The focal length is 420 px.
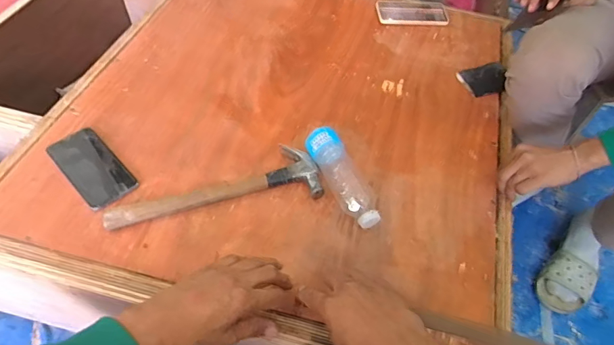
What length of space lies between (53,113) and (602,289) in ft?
3.83

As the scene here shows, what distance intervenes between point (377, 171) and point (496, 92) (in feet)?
1.08

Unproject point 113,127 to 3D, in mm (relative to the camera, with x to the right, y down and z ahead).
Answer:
(-323, -76, 748)

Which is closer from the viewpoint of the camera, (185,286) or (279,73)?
(185,286)

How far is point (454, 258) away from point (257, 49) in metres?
0.57

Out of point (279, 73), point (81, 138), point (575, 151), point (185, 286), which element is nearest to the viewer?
point (185, 286)

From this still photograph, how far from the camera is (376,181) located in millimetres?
694

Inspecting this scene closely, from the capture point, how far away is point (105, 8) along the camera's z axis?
1148 mm

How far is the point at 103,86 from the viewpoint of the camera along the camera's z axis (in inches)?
31.80

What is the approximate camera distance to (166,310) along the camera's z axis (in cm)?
44.2

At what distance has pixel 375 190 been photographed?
2.251ft

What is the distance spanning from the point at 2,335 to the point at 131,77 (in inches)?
21.51

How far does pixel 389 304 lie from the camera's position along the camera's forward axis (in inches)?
16.83

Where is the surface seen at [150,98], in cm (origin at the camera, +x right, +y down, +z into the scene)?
(-28.0, -13.4, 79.5)

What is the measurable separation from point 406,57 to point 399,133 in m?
0.23

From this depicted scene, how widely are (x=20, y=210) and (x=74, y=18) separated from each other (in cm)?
59.8

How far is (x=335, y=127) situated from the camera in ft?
2.52

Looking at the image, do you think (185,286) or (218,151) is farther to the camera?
(218,151)

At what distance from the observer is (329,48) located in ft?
2.96

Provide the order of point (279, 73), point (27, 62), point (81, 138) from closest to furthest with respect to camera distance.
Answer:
point (81, 138)
point (279, 73)
point (27, 62)

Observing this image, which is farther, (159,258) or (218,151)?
(218,151)

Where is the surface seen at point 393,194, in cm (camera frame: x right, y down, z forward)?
(14.1, 3.5, 67.8)

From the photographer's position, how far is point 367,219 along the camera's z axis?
608 millimetres
